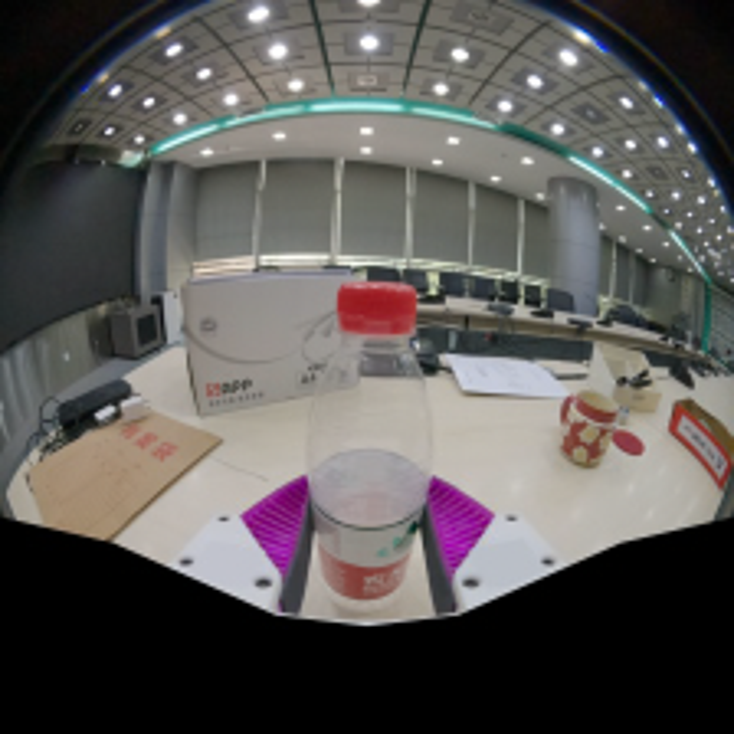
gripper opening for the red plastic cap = 1.9 cm
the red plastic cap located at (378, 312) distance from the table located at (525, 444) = 39.4 cm
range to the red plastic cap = 10.0 cm
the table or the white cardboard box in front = the table
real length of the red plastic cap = 2.8 cm
